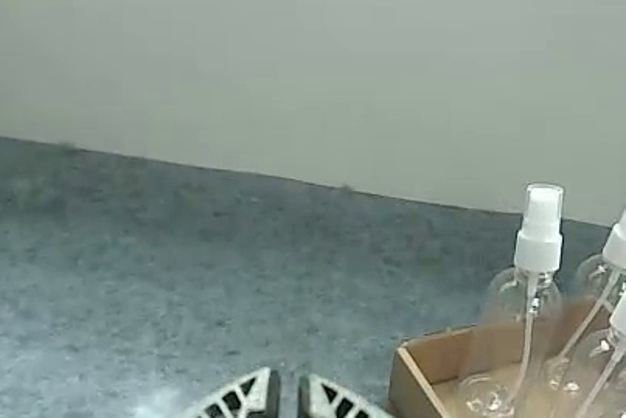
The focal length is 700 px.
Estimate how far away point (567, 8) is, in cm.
49.0
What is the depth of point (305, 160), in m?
0.591
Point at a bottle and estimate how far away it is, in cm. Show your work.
Pixel: (524, 294)
Endpoints: (489, 291), (560, 317)
Size in the image = √((560 - 489)² + (317 - 291)²) = 76 px
Actual size ≈ 3.9 cm
Depth = focal length × actual size / size in the image = 700 × 3.9 / 76 = 35.9 cm
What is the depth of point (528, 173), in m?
0.575
